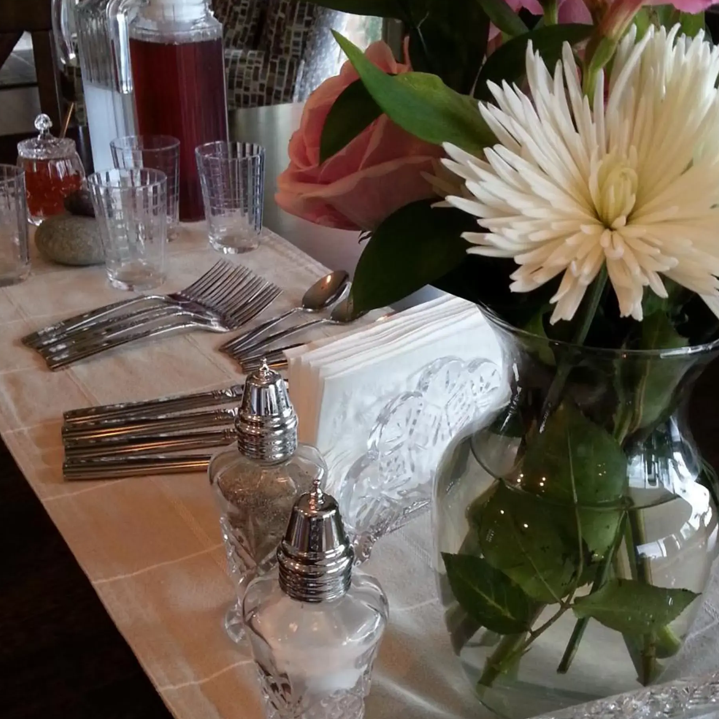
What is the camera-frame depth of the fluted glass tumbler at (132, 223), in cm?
86.5
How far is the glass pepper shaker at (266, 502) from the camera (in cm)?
49.3
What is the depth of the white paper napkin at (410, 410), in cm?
56.2
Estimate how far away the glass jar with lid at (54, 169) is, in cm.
99.8
